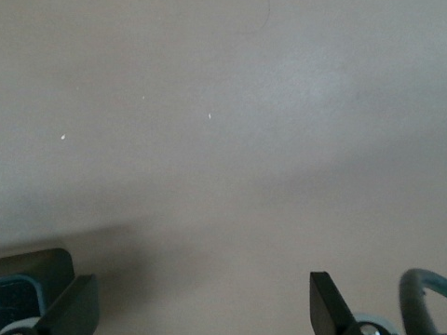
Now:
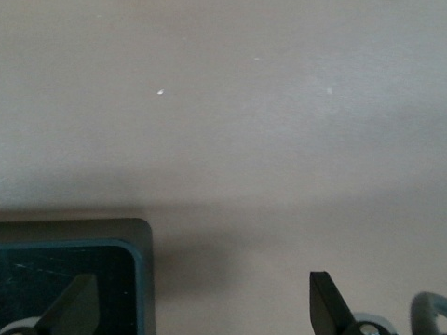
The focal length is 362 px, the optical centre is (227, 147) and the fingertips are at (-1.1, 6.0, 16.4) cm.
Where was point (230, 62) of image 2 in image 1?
[121, 103]
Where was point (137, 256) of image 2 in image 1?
[38, 286]
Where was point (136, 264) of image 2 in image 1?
[39, 297]
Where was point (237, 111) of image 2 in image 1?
[132, 144]
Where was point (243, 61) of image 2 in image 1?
[132, 101]
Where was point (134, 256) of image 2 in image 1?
[37, 289]
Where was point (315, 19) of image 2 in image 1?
[189, 57]
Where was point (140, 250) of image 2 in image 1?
[42, 280]
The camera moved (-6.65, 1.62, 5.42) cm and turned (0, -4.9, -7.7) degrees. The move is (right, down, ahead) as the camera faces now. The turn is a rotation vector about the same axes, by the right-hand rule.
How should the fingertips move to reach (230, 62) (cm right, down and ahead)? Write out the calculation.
Match in image 1: (121, 103)
Lens distortion: small
Without the rotation = (121, 103) rotated by (0, 4.9, 7.7) degrees = (160, 92)
Parallax in x = 160 - 230 = -70 px
Pixels from centre = 160 - 227 = -67 px
Depth = (focal length · move right - pixels from centre · move ahead) / parallax = (362 · (-6.65) - (-67) · 5.42) / (-70) = (-2407.3 - (-363.14)) / (-70) = -2044.16 / (-70) = 29.2 cm
Right of the camera = (x - centre x) · depth / focal length = (230 - 227) · 29.2 / 362 = 0.2 cm
Down from the camera = (y - centre y) · depth / focal length = (62 - 147) · 29.2 / 362 = -6.9 cm
Offset = (right, down, depth) - fingertips = (0.2, -6.9, 29.2) - (-1.1, 6.0, 16.4) = (1.3, -12.9, 12.8) cm
Between the fingers? no
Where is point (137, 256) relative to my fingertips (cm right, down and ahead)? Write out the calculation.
Match in image 1: (38, 286)
Lens distortion: small
Without the rotation = (38, 286) rotated by (0, 4.9, 7.7) degrees = (60, 257)
Parallax in x = 60 - 137 = -77 px
Pixels from centre = 60 - 227 = -167 px
Depth = (focal length · move right - pixels from centre · move ahead) / parallax = (362 · (-6.65) - (-167) · 5.42) / (-77) = (-2407.3 - (-905.14)) / (-77) = -1502.16 / (-77) = 19.5 cm
Right of the camera = (x - centre x) · depth / focal length = (137 - 227) · 19.5 / 362 = -4.8 cm
Down from the camera = (y - centre y) · depth / focal length = (256 - 147) · 19.5 / 362 = 5.9 cm
Offset = (right, down, depth) - fingertips = (-4.8, 5.9, 19.5) - (-1.1, 6.0, 16.4) = (-3.7, -0.1, 3.1) cm
Between the fingers? no
